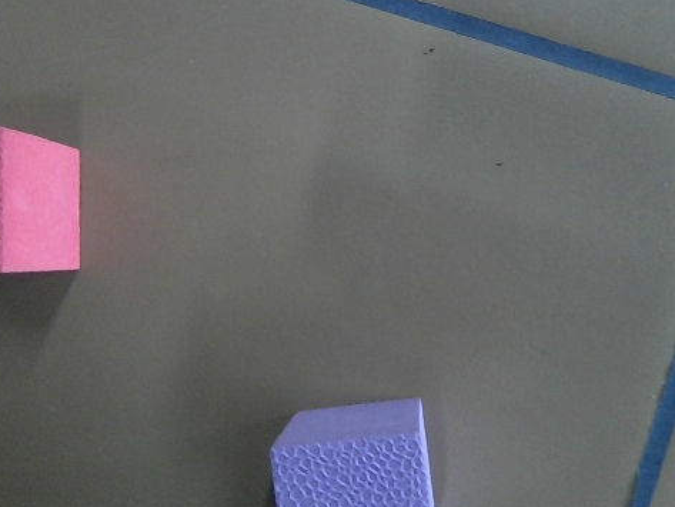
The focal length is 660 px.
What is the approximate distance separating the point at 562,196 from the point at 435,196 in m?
0.060

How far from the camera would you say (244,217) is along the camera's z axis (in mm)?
328

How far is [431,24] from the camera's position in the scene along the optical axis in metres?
0.316

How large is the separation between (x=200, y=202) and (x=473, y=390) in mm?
161

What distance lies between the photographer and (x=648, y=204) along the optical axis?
0.302m

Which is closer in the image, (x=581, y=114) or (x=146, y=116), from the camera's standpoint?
(x=581, y=114)

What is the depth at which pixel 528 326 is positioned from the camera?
0.309 metres

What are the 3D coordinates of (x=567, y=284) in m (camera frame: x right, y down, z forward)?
(0.109, 0.015, 0.307)

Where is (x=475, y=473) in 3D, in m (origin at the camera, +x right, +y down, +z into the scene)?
(0.065, 0.104, 0.313)

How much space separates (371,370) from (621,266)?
128mm

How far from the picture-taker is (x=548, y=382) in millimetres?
308

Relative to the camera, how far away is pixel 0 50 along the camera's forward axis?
346 mm

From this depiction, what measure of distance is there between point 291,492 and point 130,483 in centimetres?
11.3

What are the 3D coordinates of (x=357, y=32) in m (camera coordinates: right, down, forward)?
(0.010, -0.109, 0.321)

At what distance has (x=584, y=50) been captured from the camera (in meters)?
0.306

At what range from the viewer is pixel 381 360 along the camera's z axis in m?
0.319

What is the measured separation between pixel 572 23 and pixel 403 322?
0.165 m

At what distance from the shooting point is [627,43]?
0.995 ft

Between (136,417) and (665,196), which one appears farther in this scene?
(136,417)

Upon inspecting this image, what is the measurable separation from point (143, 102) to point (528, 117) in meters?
0.191

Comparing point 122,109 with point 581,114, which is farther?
point 122,109
